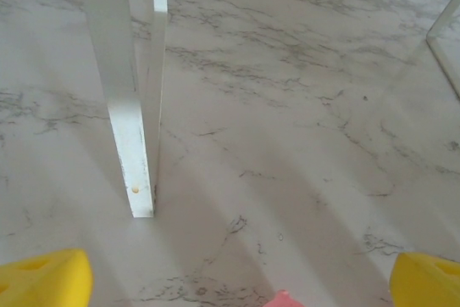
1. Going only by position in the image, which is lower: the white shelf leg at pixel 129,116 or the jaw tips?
The jaw tips
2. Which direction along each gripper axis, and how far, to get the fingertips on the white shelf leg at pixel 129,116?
43 millimeters to the left, 28 millimeters up, 48 millimeters forward
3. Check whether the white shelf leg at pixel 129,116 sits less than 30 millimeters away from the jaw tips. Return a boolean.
False
